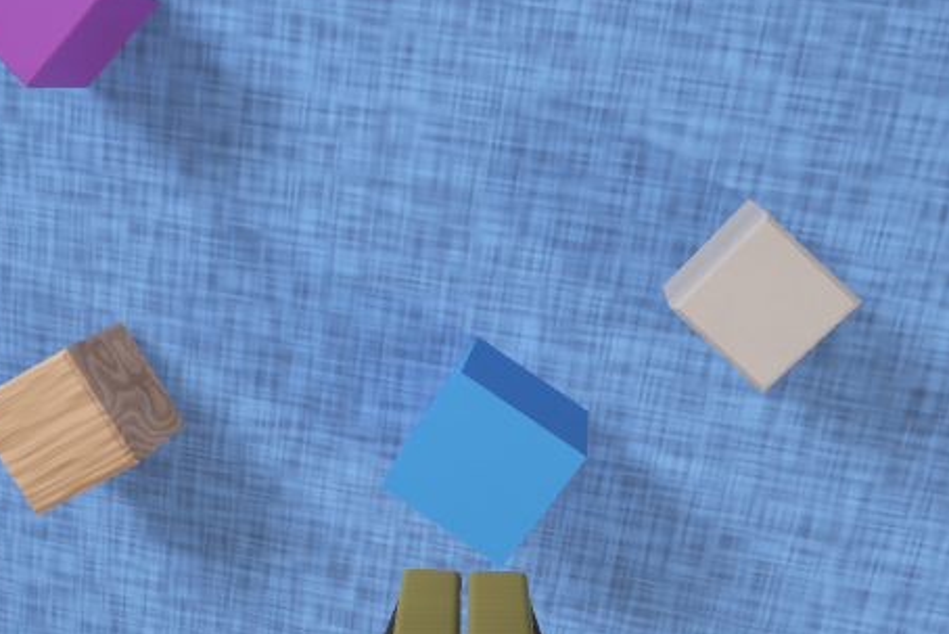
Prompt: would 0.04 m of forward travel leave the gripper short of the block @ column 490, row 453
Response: Yes

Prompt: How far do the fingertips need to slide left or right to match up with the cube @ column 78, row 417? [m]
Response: left by 0.092

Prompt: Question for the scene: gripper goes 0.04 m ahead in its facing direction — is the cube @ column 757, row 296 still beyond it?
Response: Yes

